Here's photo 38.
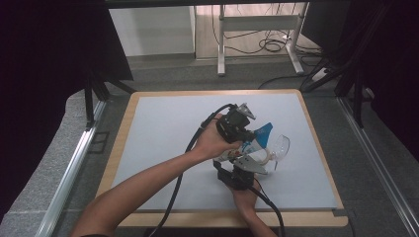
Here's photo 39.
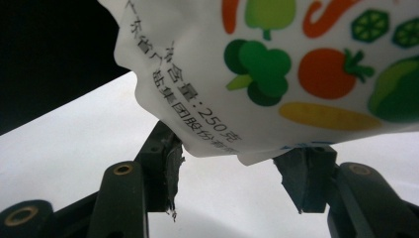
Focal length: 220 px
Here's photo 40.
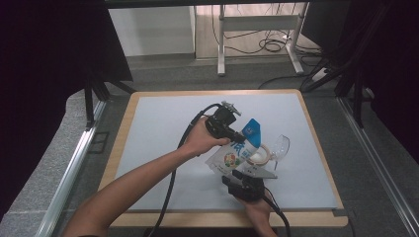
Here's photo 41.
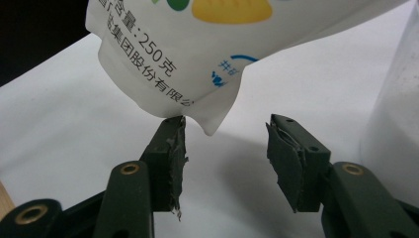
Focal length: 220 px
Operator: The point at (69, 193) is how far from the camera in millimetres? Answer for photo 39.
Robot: The depth is 192 mm.
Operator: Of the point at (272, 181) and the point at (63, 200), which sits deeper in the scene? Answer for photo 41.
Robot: The farther one is the point at (63, 200).
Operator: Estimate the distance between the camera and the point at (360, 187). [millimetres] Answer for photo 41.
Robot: Roughly 57 mm.
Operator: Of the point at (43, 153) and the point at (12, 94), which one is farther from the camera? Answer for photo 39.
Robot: The point at (12, 94) sits farther back.
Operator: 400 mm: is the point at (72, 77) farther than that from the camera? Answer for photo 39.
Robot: yes
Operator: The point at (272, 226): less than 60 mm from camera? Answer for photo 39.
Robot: no
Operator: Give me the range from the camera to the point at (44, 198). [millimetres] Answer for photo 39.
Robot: Maybe 190 mm.
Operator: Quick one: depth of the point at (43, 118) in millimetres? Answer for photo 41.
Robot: It's 225 mm away.
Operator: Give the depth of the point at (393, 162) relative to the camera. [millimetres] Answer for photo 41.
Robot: Roughly 87 mm.
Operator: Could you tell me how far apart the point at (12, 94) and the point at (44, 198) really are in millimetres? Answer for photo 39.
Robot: Estimated: 882 mm.
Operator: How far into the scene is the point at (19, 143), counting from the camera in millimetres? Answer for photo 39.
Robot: That's 281 mm.
